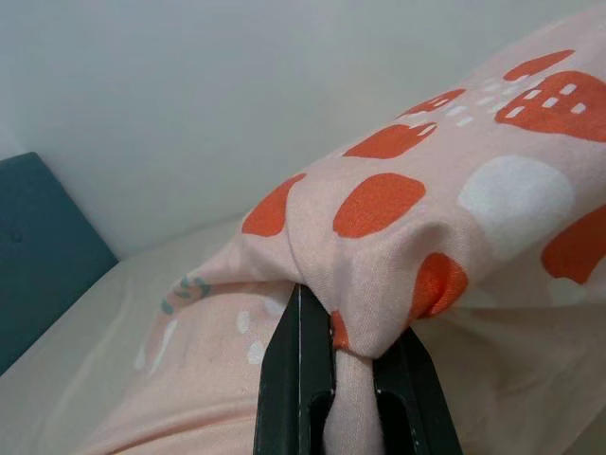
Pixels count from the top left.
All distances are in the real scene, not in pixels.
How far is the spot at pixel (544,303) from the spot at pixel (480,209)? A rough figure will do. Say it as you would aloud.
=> six centimetres
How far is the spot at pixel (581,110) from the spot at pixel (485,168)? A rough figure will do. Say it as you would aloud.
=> four centimetres
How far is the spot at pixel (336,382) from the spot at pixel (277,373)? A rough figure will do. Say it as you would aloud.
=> one centimetre
